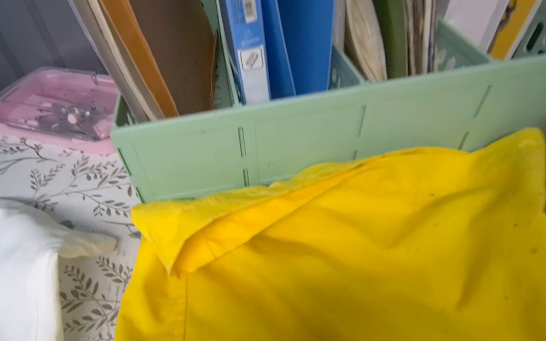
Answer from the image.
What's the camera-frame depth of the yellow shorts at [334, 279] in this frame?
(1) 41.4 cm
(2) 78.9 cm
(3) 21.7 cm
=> 3
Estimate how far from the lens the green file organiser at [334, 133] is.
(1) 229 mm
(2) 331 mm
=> 1
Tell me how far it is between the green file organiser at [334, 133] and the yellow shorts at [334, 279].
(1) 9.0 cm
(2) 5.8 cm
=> 1
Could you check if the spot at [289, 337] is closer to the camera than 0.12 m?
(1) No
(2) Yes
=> 1
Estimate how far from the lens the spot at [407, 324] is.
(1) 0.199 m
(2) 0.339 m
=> 1
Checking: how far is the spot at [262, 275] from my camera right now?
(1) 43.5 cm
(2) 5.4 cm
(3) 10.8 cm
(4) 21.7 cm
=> 4
